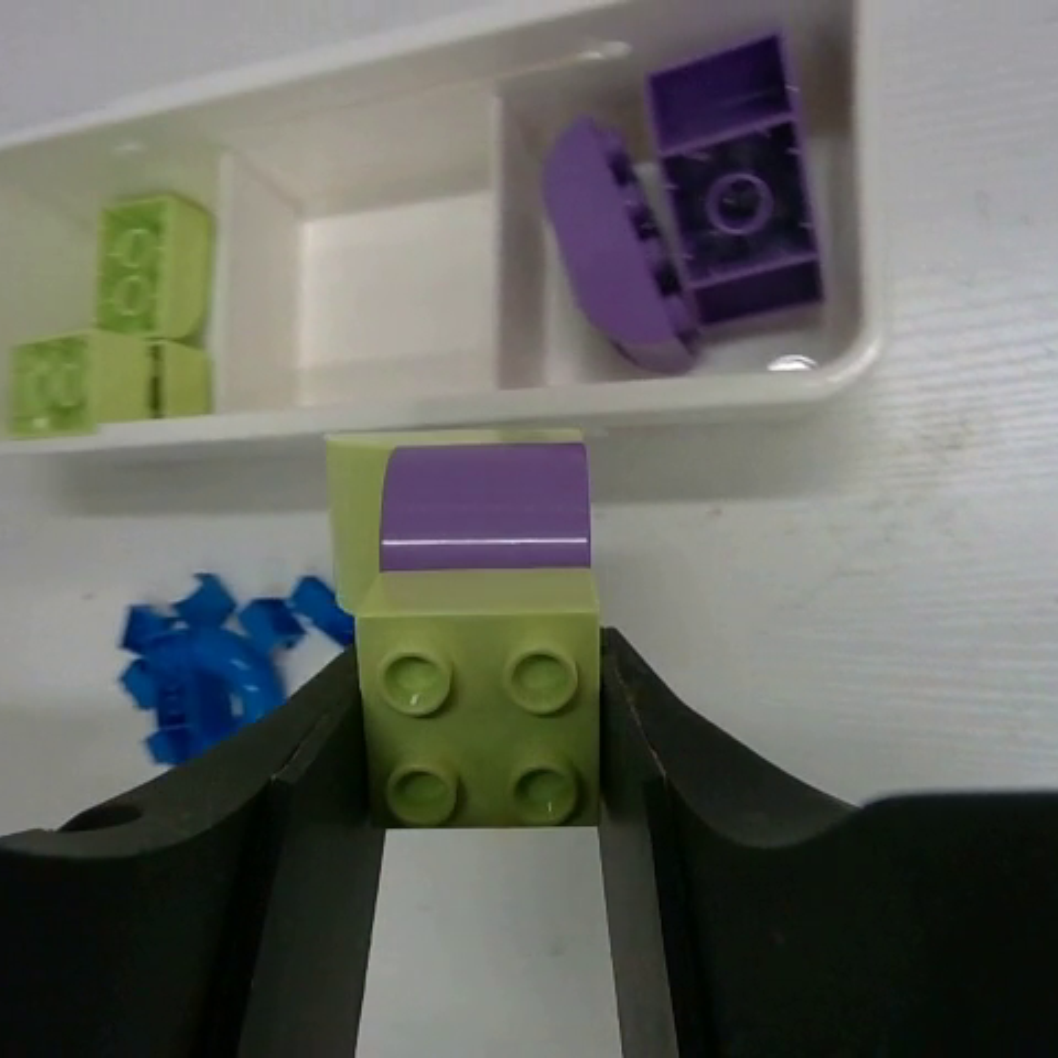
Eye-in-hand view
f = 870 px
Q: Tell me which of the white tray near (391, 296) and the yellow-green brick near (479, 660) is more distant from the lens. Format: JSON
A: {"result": "white tray"}
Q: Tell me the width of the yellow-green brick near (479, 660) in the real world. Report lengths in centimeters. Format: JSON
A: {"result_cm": 3.1}
